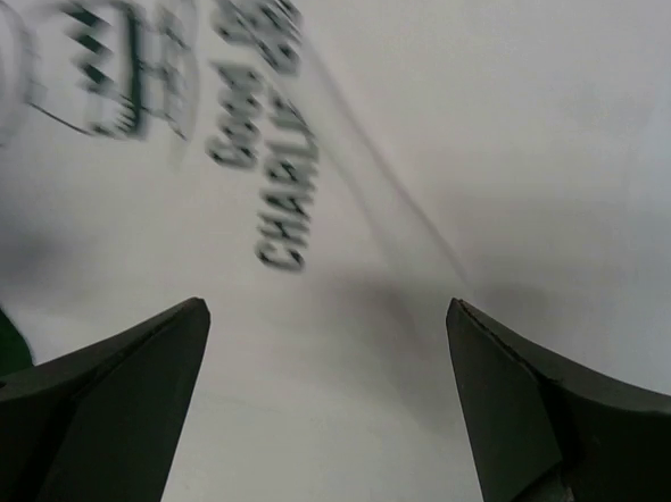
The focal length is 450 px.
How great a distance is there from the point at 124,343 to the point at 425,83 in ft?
0.643

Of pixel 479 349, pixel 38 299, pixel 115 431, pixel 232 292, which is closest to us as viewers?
pixel 115 431

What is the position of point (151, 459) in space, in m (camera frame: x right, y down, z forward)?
(-0.044, 0.051, 0.107)

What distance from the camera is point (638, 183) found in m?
0.215

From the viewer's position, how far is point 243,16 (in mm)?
254

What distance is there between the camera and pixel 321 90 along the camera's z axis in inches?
9.81

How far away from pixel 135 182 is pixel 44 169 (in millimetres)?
78

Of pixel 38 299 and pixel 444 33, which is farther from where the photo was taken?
pixel 38 299

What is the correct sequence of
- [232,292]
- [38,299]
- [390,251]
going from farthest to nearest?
[38,299] > [232,292] > [390,251]

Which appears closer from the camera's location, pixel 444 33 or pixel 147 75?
pixel 444 33

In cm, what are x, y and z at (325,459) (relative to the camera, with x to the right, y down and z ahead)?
(-0.7, 14.4, 30.4)

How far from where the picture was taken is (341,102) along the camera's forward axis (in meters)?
0.248

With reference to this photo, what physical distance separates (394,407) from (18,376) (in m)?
0.232

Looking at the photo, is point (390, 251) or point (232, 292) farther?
point (232, 292)

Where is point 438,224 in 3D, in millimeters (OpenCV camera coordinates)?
(57, -15, 247)

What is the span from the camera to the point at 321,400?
295 millimetres

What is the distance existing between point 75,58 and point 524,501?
34.4cm

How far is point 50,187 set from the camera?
1.057ft

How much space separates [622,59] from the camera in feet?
0.677

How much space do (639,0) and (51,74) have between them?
1.135 feet

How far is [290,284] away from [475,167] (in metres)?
0.131

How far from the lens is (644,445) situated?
52mm

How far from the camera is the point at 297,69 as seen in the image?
0.823 feet
